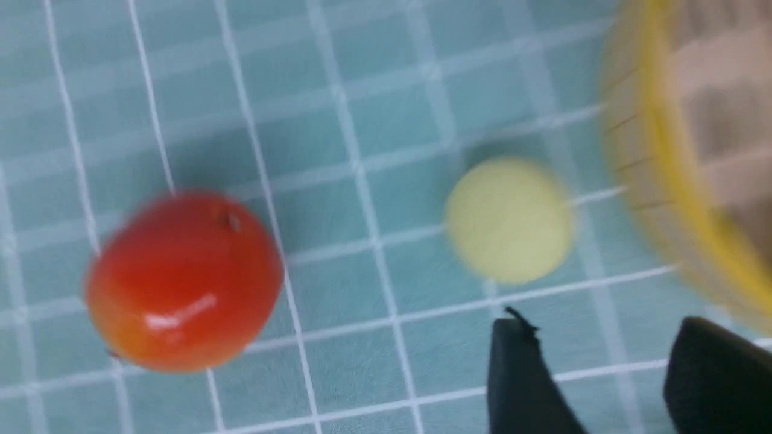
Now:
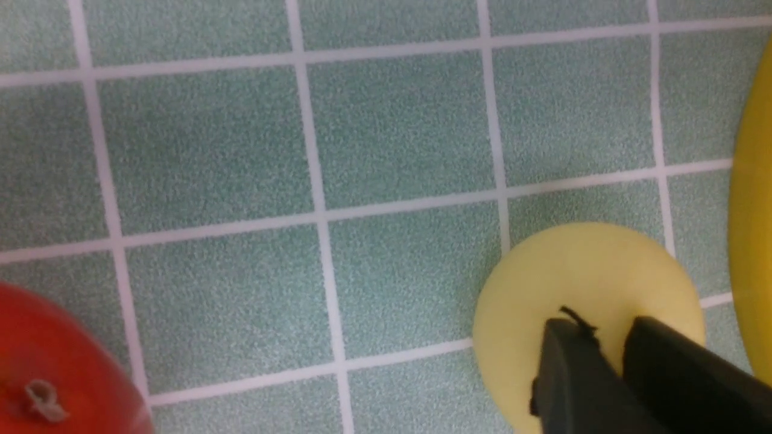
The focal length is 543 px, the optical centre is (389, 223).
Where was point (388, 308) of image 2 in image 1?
[397, 212]
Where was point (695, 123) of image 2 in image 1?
[576, 85]
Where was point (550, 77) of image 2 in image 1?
[477, 74]
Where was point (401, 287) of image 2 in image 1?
[403, 200]
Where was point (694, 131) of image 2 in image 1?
[576, 89]
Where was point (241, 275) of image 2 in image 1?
[321, 200]
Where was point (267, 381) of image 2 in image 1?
[339, 253]
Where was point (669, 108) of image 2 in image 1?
[557, 79]
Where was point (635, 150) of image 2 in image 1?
[537, 107]
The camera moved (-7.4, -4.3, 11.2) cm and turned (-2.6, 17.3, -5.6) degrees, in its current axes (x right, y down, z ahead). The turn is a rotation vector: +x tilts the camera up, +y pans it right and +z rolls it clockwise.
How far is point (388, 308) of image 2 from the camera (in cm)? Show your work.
Same point in image 1: (397, 212)
Lens distortion: small
With the camera's turn undone = (397, 212) rotated by (2.6, -17.3, 5.6) degrees = (231, 179)
Shift in x = 231 - 388 = -157 px
Pixels from centre = 231 - 389 = -158 px
Depth = (focal length * move right - pixels from centre * move ahead) / shift = (543 * (-7.4) - (-158) * 11.2) / (-157) = (-4018.2 - (-1769.6)) / (-157) = -2248.6 / (-157) = 14.3 cm
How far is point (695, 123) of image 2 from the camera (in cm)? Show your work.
Same point in image 1: (576, 85)
Lens distortion: small
With the camera's turn undone = (576, 85) rotated by (2.6, -17.3, 5.6) degrees = (419, 77)
Shift in x = 419 - 695 = -276 px
Pixels from centre = 419 - 389 = 30 px
Depth = (focal length * move right - pixels from centre * move ahead) / shift = (543 * (-7.4) - 30 * 11.2) / (-276) = (-4018.2 - 336) / (-276) = -4354.2 / (-276) = 15.8 cm
